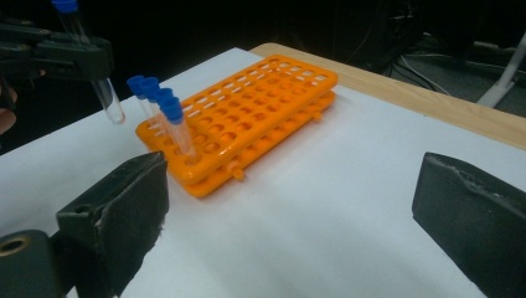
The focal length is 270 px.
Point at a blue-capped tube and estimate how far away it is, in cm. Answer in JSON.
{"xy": [169, 102], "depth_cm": 22.2}
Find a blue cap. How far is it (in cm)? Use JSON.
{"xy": [134, 81], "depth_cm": 26.2}
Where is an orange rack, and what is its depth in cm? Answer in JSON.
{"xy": [247, 112], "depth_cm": 32.7}
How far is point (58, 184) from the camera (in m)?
0.333
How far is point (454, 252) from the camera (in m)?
0.074
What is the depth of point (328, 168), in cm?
30.3
